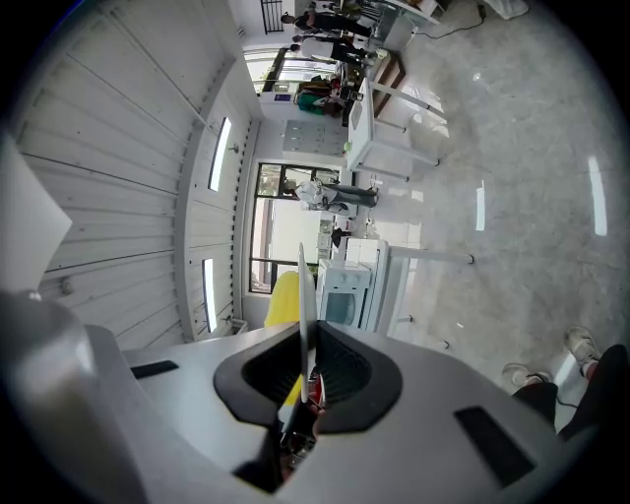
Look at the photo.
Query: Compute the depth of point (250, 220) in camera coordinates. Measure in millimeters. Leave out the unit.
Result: 3684
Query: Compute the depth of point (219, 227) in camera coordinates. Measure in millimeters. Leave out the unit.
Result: 2763
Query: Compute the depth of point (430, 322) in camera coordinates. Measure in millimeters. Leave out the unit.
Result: 1058
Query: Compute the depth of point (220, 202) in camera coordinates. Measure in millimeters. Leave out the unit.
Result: 2687
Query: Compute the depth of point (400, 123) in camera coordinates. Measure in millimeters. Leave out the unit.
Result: 1550
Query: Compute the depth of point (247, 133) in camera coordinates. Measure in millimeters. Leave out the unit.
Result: 3137
